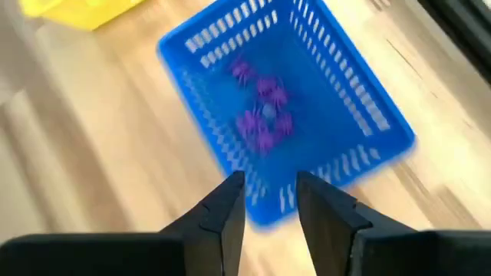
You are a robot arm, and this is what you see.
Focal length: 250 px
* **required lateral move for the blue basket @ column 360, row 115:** Right.
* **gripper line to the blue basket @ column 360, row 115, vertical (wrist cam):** Up: 0.007 m.
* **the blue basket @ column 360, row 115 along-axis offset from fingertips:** 0.083 m.
